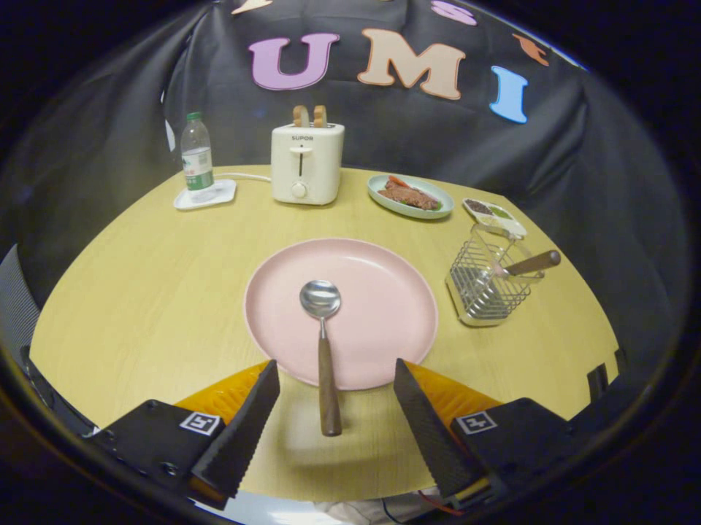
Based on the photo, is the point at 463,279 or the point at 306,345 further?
the point at 463,279

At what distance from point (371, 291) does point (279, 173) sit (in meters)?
0.292

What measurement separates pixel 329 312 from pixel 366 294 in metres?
0.055

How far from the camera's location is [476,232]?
25.0cm

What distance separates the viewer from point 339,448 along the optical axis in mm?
138

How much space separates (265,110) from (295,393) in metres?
0.852

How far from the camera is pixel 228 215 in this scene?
394 mm

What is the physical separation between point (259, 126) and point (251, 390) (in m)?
0.842

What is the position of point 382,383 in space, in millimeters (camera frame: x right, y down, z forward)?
(29, 121, 184)

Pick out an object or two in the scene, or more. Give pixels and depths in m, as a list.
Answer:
- spoon (324, 343): 0.196 m
- toaster (307, 162): 0.371 m
- holder (488, 281): 0.221 m
- plate (375, 292): 0.282 m

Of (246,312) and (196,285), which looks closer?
(246,312)

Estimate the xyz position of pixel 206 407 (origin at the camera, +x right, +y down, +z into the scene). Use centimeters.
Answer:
(-6.5, 7.4, 7.3)

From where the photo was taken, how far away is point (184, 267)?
0.280 metres

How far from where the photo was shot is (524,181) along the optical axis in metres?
0.699

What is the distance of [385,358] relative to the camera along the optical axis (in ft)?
0.701

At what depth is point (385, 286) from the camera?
0.290 metres

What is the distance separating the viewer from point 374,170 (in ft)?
2.472

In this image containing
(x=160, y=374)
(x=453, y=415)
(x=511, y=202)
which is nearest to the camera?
(x=453, y=415)
